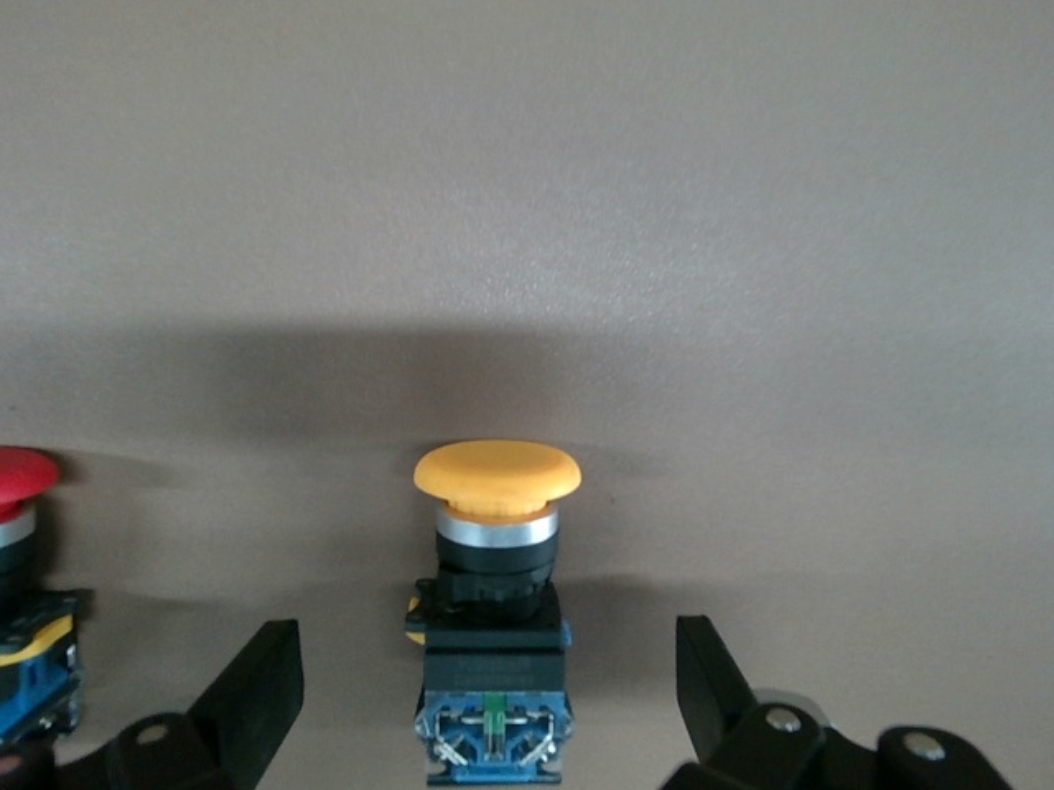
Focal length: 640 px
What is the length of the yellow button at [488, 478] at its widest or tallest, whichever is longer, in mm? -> 41 millimetres.
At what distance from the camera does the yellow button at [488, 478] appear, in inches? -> 6.0 inches.
